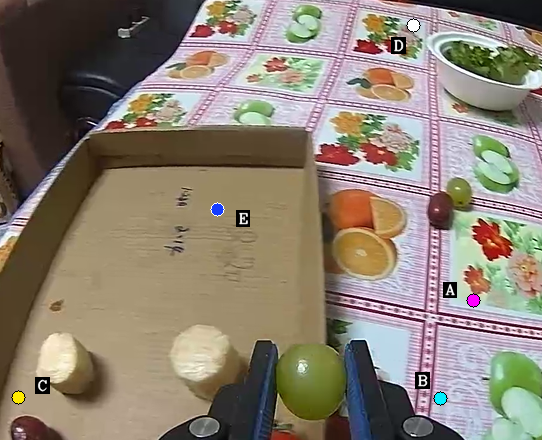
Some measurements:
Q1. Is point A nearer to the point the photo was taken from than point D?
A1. Yes.

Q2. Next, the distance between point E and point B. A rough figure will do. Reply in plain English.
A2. Best guess: 20 cm.

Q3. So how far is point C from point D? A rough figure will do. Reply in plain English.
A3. Straight line: 62 cm.

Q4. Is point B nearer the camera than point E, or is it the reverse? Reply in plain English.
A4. Point B is closest.

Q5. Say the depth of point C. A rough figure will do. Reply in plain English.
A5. Estimated at 19 cm.

